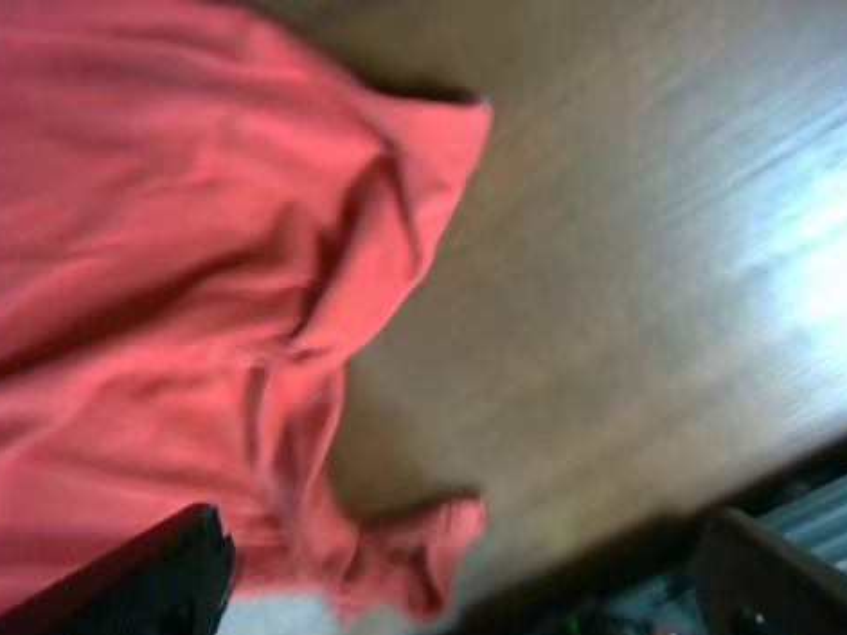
- Tell me how much farther the gripper must advance to line up with the T-shirt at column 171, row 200. A rough figure will do. Spell it out.
- twenty-two centimetres
- Looking down from my wrist, is the T-shirt off to my left? Reply YES or NO.
- YES
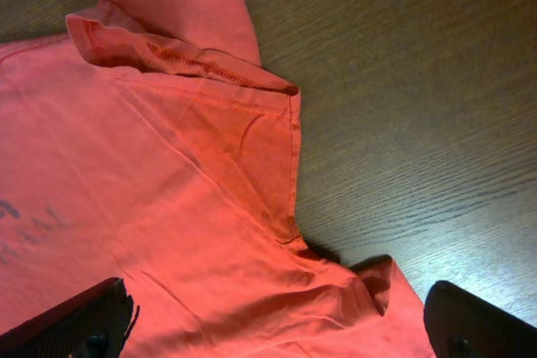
- Tell me how much farther the gripper must advance to line up with the T-shirt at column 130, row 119. A rough figure will do. Spell it out.
- twenty centimetres
- Looking down from my wrist, is the T-shirt off to my left? Reply YES or NO.
- YES
